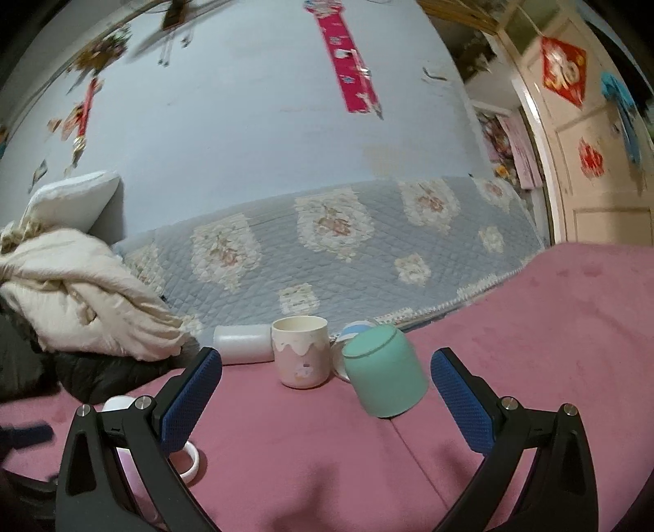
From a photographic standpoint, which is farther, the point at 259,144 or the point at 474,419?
the point at 259,144

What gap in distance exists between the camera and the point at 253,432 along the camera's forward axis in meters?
0.239

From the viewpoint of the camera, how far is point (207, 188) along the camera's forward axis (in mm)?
676

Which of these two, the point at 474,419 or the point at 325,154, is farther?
the point at 325,154

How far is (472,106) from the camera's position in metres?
0.736

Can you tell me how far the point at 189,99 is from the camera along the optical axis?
63.0cm

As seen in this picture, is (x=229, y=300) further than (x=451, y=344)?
Yes

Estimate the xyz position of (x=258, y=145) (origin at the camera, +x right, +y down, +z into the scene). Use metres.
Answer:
(-0.210, -0.401, 0.681)

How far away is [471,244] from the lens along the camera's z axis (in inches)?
24.73

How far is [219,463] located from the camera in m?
0.184

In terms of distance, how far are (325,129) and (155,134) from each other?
608 millimetres

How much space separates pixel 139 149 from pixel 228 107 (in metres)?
0.360

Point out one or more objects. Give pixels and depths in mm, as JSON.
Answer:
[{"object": "quilted blanket", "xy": [328, 244], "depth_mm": 617}]

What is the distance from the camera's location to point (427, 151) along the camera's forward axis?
73.5 centimetres

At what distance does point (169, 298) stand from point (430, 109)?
3.481 feet

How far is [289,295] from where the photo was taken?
0.587m

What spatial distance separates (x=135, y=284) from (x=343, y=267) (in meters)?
0.479

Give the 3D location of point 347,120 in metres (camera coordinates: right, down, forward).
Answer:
(0.067, -0.505, 0.701)
